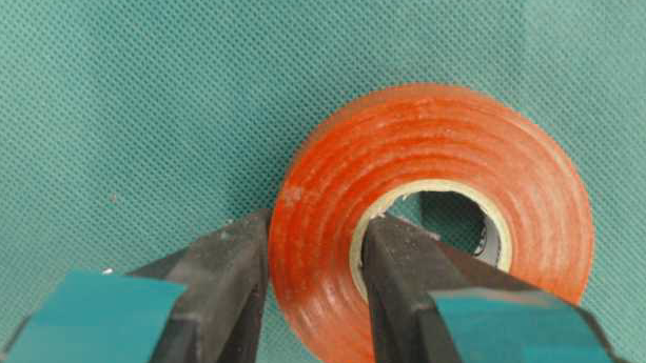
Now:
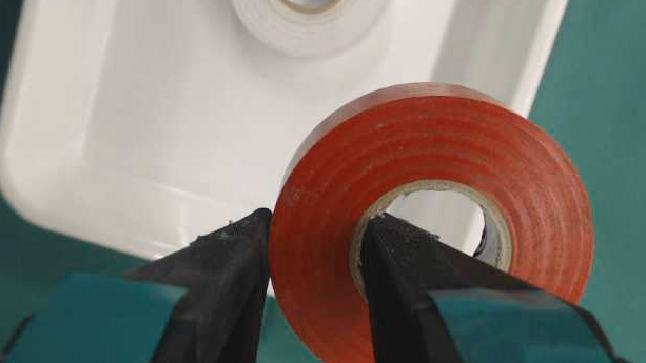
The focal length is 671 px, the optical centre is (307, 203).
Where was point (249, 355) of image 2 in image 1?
on the gripper
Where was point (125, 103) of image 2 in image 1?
out of view
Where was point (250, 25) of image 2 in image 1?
out of view
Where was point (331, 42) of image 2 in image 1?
out of view
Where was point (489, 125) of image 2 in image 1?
moved
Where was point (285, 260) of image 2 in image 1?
moved
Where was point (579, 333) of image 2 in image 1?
on the gripper
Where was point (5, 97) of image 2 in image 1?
out of view
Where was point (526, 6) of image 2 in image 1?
out of view
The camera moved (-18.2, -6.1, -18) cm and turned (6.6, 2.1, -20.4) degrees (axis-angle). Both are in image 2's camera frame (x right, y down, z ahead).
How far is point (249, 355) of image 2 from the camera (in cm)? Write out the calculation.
Same point in image 1: it moves with the camera, so can't triangulate
Depth ≈ 14.3 cm
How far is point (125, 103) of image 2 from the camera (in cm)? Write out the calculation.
Same point in image 1: out of view, so can't triangulate
Depth ≈ 33.3 cm
